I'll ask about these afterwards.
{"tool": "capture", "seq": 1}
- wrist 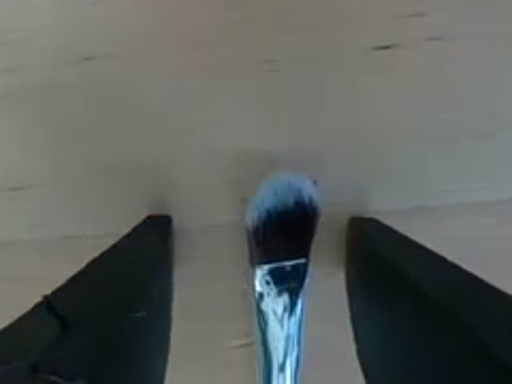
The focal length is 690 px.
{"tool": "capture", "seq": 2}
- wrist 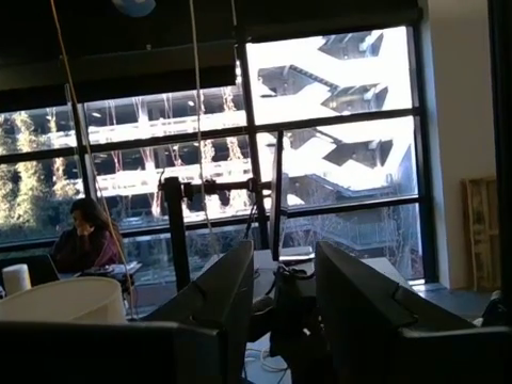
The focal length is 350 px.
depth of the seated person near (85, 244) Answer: About 93.9 in
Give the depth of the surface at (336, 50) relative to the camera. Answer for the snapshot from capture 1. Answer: About 3.6 in
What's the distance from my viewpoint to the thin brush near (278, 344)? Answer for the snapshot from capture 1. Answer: About 4.2 in
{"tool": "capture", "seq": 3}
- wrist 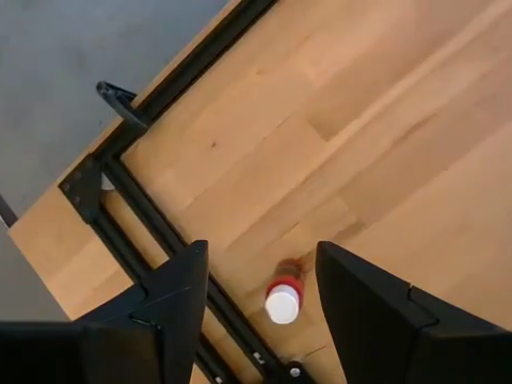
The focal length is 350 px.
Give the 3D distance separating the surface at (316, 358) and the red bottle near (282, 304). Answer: About 5.4 in
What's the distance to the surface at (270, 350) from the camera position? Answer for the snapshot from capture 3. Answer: About 15.0 in
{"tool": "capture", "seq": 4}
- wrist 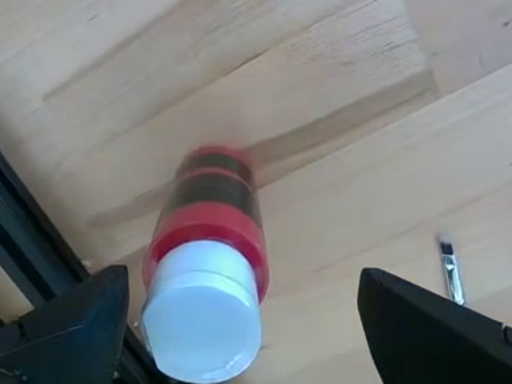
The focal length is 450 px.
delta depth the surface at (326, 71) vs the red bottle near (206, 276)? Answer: About 3.0 in
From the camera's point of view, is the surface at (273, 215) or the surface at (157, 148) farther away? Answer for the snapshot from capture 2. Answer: The surface at (157, 148)
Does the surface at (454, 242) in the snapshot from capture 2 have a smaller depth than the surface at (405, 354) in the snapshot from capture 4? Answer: No
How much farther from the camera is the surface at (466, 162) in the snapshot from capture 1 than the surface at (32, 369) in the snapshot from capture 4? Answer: 1.7 in
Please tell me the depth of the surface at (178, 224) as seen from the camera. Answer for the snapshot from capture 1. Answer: About 4.0 in
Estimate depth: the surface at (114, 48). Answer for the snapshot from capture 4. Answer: About 6.6 in
